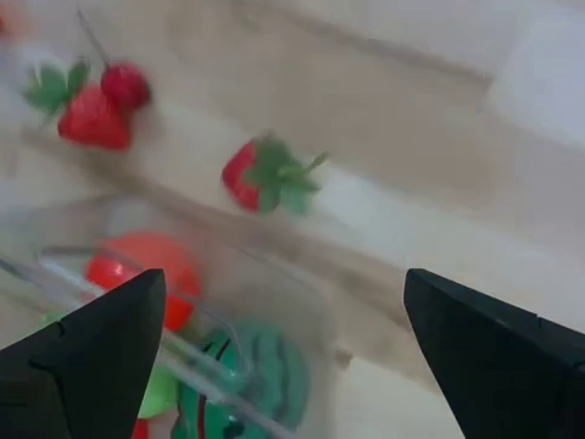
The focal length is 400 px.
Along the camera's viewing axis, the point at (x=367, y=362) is 0.212m out.
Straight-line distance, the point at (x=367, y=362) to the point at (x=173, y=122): 0.160m.
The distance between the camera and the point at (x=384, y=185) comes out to 0.186m.
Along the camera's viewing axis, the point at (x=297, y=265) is 0.205m out.
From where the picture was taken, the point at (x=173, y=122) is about 0.197m away.
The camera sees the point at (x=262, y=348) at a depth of 0.223m.
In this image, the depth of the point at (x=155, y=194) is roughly 0.210m.
